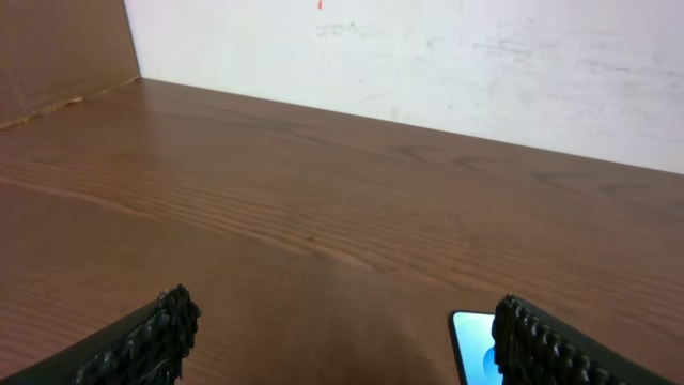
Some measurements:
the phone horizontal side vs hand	right
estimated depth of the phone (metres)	0.275
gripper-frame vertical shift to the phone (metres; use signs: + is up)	-0.143
